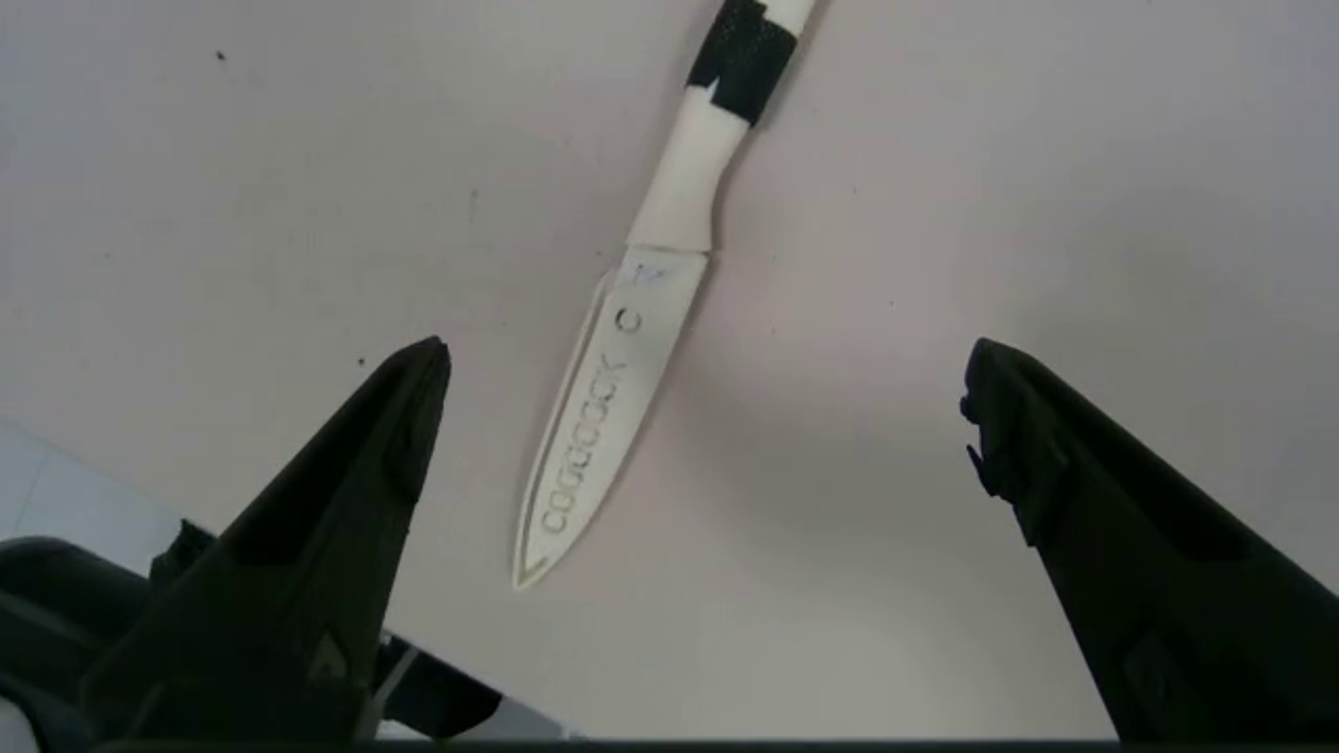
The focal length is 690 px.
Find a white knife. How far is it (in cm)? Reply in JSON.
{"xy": [609, 408], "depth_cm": 20.0}
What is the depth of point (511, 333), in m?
0.204
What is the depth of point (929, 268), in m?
0.189
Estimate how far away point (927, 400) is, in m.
0.193
